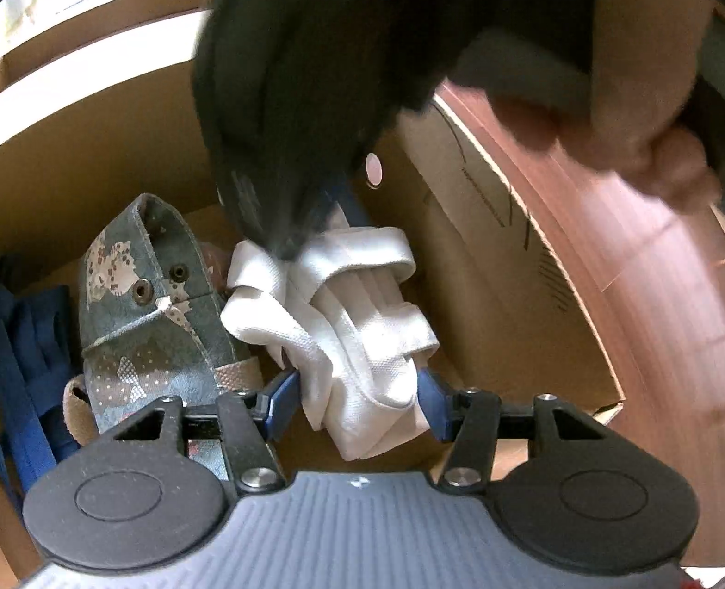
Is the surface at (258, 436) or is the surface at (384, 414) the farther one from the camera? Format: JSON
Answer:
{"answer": "surface at (384, 414)"}
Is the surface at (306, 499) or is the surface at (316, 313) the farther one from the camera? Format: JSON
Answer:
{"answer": "surface at (316, 313)"}
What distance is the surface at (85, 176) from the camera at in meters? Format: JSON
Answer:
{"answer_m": 0.150}
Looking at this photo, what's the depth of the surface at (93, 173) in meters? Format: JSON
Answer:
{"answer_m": 0.152}
